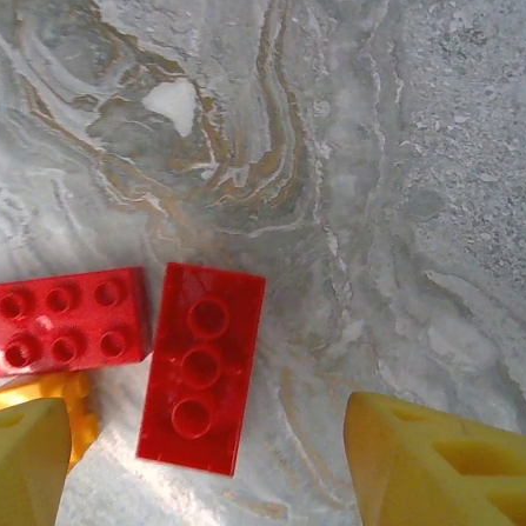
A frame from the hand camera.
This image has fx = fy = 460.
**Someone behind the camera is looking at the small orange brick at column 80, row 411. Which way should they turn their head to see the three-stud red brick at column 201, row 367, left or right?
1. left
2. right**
2. right

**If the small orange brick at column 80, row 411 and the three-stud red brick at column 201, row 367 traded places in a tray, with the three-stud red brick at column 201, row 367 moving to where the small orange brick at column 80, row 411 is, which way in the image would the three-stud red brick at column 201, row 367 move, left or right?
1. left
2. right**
1. left

